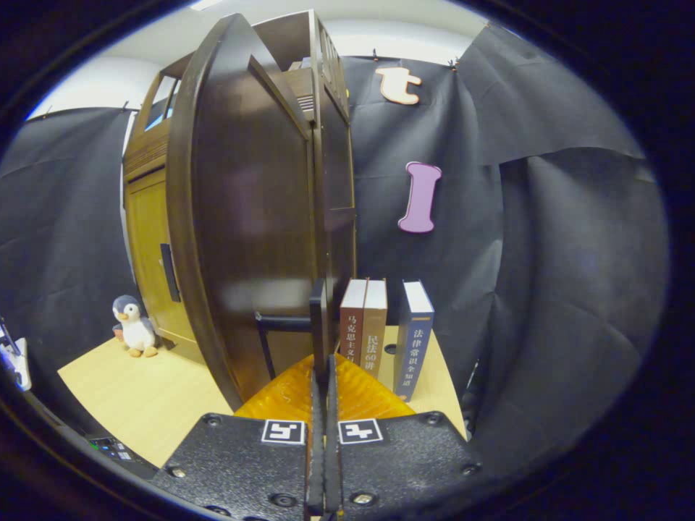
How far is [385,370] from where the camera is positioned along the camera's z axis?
1.795ft

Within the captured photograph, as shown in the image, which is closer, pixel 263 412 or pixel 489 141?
pixel 263 412

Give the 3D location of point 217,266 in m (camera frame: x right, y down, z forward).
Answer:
(-0.058, 0.003, 0.091)

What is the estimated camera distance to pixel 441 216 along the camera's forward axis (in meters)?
0.85

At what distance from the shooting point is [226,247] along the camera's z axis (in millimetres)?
100

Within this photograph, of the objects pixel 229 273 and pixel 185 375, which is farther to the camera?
pixel 185 375

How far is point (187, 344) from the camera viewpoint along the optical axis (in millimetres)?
484

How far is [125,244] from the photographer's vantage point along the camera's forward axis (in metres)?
0.70

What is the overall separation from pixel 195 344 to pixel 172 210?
601mm

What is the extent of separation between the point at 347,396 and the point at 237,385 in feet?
0.18

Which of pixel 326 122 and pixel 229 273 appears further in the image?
pixel 326 122

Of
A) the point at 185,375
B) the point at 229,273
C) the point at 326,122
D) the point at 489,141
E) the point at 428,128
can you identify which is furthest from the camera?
the point at 428,128

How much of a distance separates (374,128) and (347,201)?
0.53 meters

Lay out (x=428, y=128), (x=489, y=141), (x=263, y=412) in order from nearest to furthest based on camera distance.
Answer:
(x=263, y=412) → (x=489, y=141) → (x=428, y=128)

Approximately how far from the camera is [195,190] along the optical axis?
0.07 meters

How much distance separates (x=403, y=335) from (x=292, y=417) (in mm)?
385

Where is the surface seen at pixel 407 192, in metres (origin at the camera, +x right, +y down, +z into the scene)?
(0.238, -0.298, 0.835)

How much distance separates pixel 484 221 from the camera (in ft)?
2.71

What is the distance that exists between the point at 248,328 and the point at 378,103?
101.2 cm

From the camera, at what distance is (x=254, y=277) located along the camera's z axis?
0.13 m

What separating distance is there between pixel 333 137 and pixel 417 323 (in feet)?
1.34

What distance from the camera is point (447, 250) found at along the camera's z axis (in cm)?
88.0

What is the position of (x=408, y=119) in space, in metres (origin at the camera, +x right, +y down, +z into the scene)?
(0.268, -0.648, 0.753)
